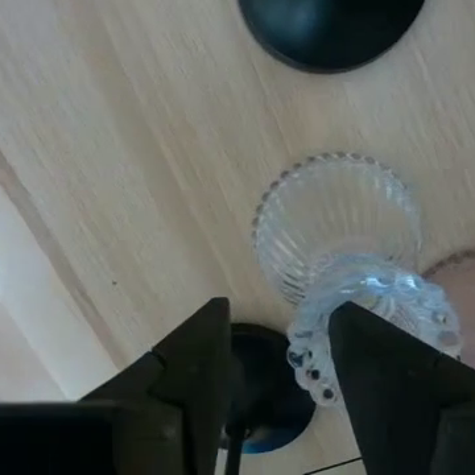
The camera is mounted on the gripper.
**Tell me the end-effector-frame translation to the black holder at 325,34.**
It's 1.9 cm to the right, 7.2 cm up and 6.9 cm forward in the gripper's frame.

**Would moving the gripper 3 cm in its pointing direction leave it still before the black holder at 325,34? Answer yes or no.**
yes

